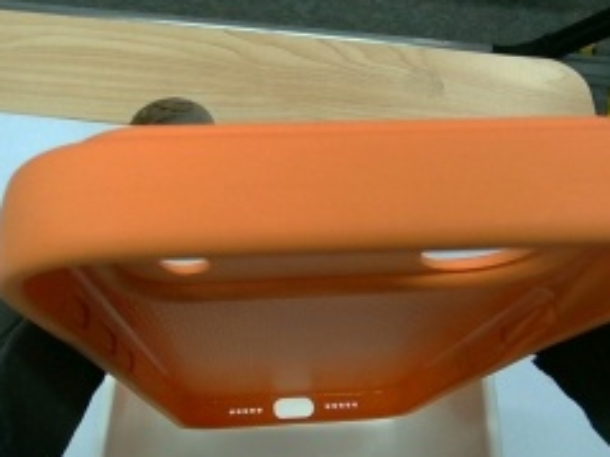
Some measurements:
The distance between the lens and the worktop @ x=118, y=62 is 13.2 inches.
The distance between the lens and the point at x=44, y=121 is 11.3 inches.
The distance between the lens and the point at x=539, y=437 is 9.0 inches.
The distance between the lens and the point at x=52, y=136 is 11.1 inches.
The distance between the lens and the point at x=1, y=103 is 12.4 inches.
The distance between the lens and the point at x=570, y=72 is 14.0 inches.
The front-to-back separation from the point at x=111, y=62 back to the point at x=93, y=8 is 35.3 inches.
